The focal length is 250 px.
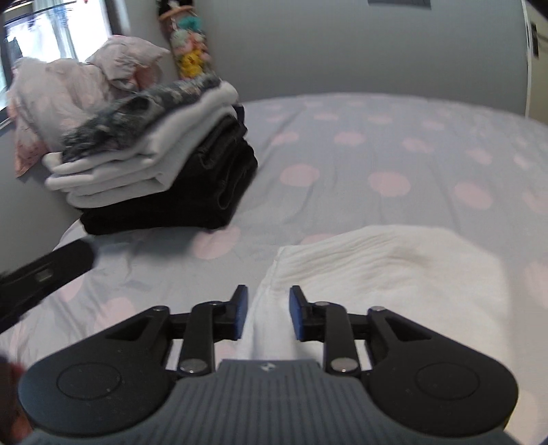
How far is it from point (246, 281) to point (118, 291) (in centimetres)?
18.3

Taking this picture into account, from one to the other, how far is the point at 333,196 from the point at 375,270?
0.551 ft

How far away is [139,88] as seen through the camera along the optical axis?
118.9cm

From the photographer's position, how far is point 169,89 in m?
0.277

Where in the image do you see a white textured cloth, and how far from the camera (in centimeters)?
[387, 270], 21.4 centimeters

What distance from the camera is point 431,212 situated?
0.296m

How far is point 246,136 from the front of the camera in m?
0.616

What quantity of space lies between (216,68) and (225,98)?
159.7cm

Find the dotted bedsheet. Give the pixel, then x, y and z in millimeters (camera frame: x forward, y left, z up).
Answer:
(360, 154), at (446, -170, 143)

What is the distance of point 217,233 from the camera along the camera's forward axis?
0.353 m

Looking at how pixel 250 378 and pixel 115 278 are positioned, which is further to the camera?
pixel 115 278

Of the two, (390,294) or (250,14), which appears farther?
(250,14)

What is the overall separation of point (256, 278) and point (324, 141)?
0.361 meters

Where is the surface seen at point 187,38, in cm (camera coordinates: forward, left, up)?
(134.6, 55.8, 132.7)

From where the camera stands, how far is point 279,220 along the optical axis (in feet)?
1.133

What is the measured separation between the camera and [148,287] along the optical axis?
0.983 feet

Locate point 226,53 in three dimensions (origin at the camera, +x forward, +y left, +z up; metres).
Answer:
(1.536, 0.309, 1.286)

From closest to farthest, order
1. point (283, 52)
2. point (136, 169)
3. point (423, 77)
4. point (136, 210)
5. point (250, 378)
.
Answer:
point (250, 378), point (136, 169), point (136, 210), point (423, 77), point (283, 52)

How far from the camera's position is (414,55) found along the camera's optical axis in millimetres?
1115
